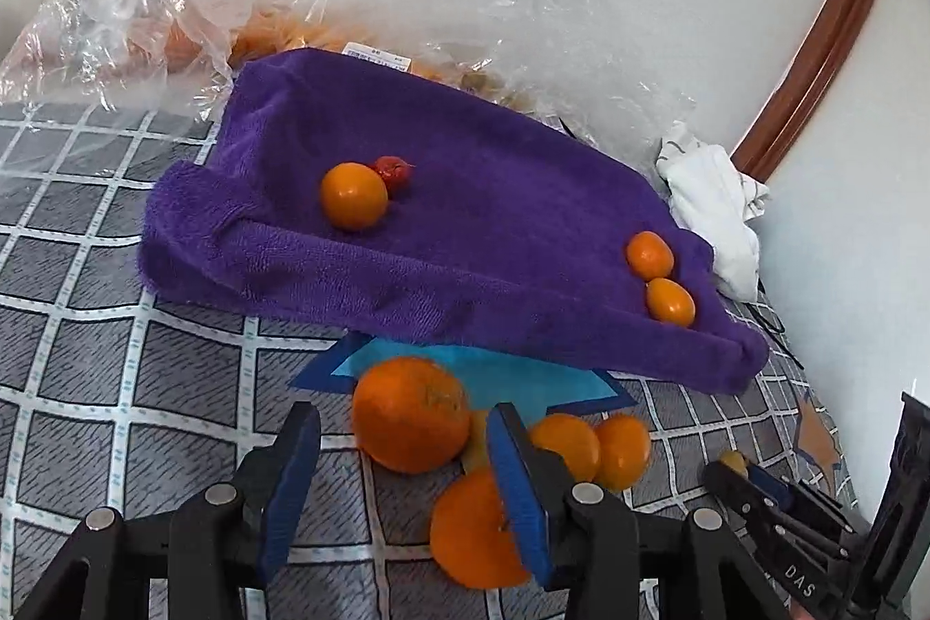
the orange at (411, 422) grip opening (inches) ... 1.5
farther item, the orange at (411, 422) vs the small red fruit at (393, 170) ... small red fruit
